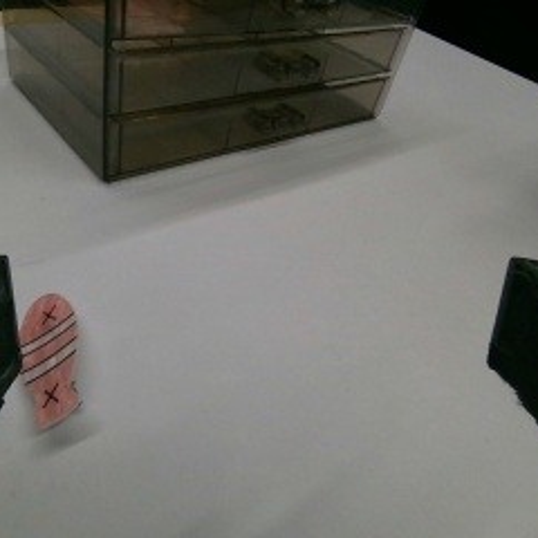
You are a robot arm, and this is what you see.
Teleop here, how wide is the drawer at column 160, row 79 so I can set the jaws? It measures about 2.6 cm.
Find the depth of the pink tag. It's about 17.0 cm away.
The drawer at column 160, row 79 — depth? Approximately 23.2 cm.
